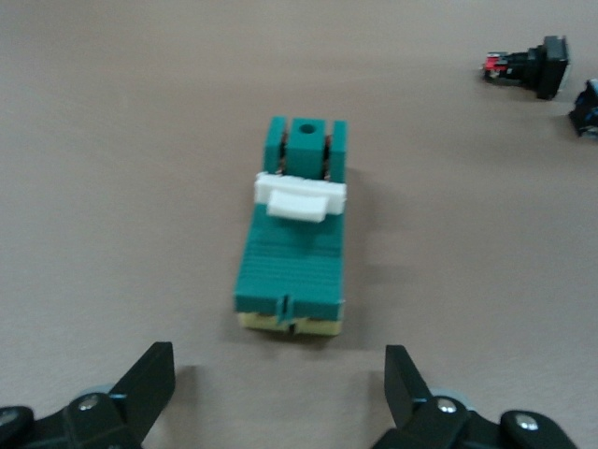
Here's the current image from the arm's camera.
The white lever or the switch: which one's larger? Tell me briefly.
Going with the switch.
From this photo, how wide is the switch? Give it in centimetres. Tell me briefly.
Roughly 4.2 cm.
